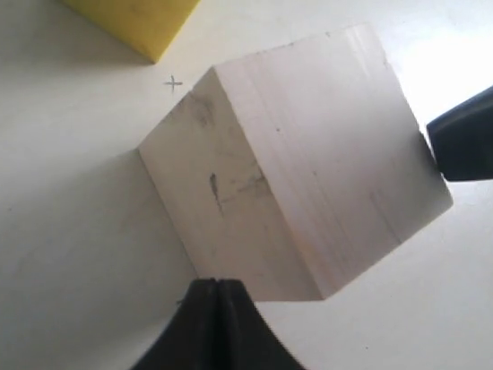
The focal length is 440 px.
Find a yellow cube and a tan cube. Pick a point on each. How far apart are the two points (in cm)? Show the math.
Yellow cube: at (147, 24), depth ≈ 19.3 cm
Tan cube: at (292, 169), depth ≈ 12.5 cm
Gap in the image plane ≈ 8.5 cm
Depth gap = 19.3 - 12.5 = 6.8 cm
Distance = sqrt(gap in the image plane^2 + depth gap^2) = sqrt(8.5^2 + 6.8^2) = 10.9 cm
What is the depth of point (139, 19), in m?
0.19
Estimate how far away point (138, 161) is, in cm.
19.9
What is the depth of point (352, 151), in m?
0.14
